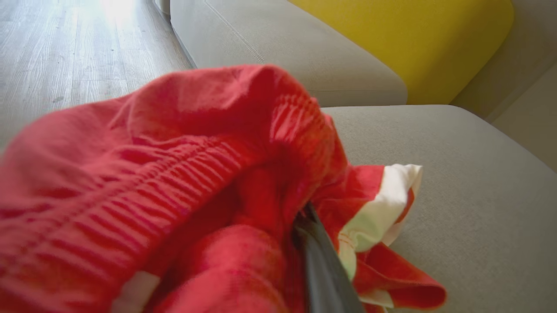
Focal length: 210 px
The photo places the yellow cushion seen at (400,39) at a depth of 710mm.
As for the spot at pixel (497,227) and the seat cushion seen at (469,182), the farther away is the seat cushion seen at (469,182).
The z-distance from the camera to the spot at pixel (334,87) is 506mm.
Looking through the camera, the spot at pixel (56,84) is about 725mm away.
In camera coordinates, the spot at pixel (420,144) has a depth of 346mm.
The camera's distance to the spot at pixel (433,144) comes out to 361mm.
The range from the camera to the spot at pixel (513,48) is 650mm.
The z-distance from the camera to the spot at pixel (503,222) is 262mm.
